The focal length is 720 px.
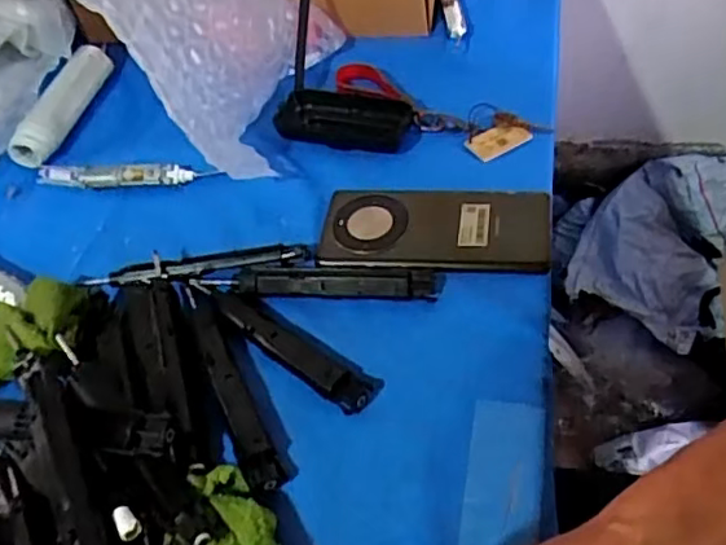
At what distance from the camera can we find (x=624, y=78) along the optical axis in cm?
91.2

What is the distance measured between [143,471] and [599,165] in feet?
2.81

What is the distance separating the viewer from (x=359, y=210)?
20.96 inches

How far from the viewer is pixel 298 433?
0.44m

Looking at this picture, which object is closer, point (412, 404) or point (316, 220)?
point (412, 404)

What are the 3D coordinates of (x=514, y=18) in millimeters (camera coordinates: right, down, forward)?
(151, -252, 693)

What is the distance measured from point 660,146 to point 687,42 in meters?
0.17

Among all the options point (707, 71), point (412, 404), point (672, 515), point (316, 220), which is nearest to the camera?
point (672, 515)

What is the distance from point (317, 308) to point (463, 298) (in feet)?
0.32

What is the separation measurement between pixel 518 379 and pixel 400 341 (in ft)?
0.26

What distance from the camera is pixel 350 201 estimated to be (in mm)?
540

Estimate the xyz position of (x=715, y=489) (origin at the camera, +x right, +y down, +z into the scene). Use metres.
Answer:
(0.146, 0.090, 0.293)

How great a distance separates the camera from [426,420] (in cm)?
42.6

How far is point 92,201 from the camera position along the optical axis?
591mm

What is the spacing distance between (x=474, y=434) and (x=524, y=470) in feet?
0.11

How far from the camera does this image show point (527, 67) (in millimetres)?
702

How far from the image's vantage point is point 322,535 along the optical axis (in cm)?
39.2

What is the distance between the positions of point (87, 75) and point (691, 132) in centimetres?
75.9

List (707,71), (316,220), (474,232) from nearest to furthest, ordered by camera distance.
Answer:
(474,232)
(316,220)
(707,71)

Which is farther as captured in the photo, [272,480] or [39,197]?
[39,197]

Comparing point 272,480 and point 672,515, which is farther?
point 272,480

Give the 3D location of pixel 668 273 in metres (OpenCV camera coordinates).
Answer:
(0.437, 0.002, 0.996)

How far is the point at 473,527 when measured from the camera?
1.256ft
